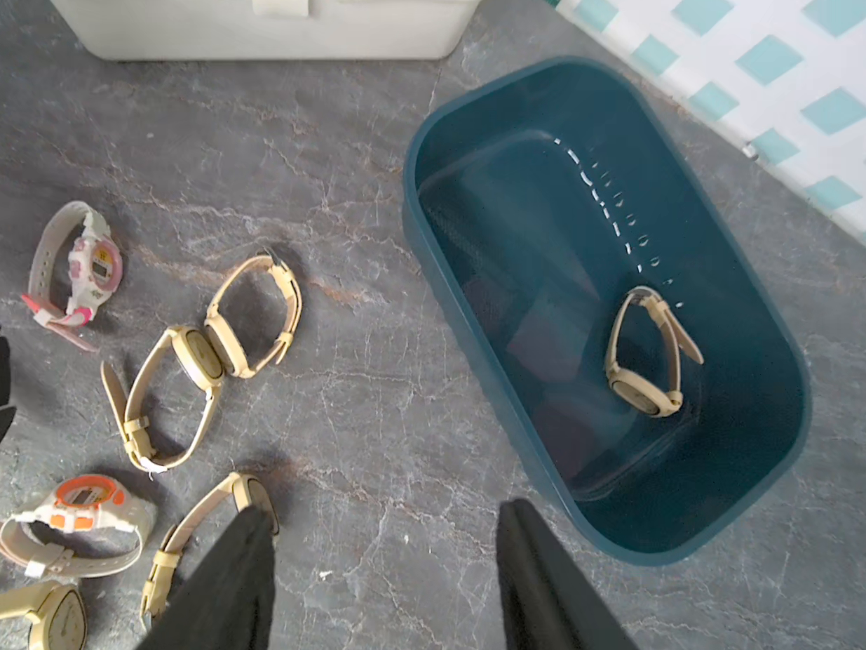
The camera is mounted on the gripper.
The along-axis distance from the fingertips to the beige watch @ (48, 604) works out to 6.5 cm.
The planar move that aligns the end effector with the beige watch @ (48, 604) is 15.2 cm left and 13.2 cm down.
